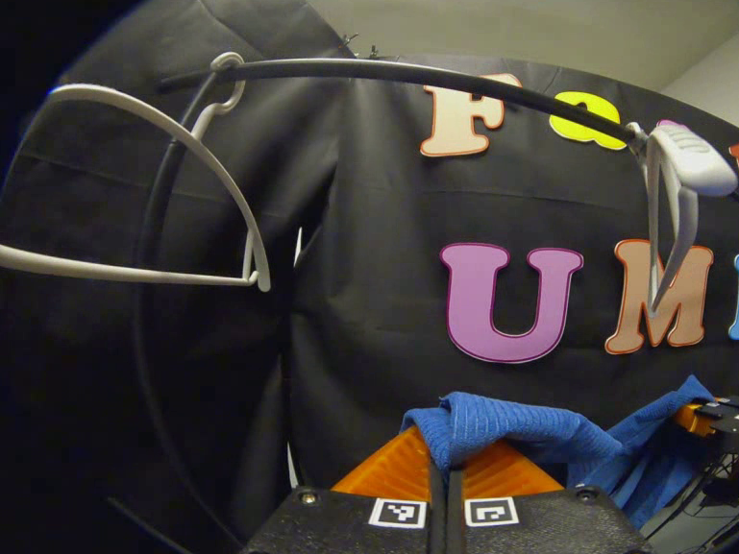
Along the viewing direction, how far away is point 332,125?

0.703 meters

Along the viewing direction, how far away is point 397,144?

0.697 meters

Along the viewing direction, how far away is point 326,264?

0.684 meters

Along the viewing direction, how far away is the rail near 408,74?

0.169 meters

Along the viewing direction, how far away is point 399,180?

0.681 meters

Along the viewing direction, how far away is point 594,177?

0.548 meters

